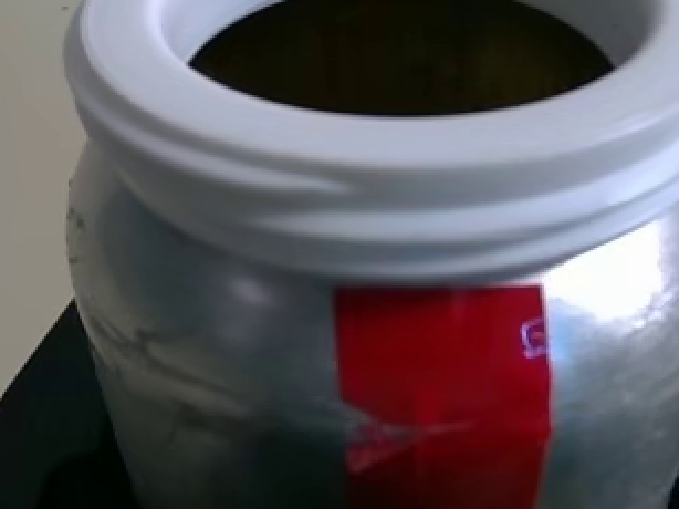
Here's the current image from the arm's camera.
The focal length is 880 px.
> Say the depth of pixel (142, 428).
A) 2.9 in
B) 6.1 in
A
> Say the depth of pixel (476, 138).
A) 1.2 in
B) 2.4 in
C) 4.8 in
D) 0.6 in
B
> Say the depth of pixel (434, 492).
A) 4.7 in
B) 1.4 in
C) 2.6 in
C
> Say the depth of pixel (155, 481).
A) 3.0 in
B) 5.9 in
A
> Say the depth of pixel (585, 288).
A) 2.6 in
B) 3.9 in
A
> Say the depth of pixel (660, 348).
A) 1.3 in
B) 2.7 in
B
